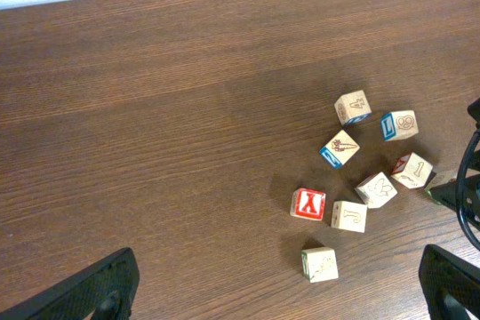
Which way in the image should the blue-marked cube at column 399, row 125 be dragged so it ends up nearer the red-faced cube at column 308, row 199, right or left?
Left.
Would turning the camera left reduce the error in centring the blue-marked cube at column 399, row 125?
No.
